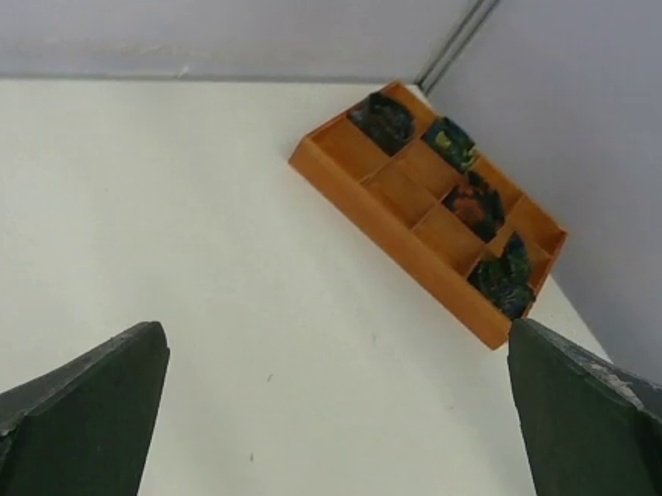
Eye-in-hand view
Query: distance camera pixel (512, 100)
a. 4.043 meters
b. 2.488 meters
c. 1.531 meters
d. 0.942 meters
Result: d
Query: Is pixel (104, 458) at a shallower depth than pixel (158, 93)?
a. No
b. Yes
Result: b
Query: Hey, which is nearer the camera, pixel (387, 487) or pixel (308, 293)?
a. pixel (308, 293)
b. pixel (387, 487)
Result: b
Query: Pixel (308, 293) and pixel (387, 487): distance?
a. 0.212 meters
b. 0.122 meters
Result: a
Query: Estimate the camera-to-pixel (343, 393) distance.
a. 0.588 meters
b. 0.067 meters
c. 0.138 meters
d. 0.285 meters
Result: a
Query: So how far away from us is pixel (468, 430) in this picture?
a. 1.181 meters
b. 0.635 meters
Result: b
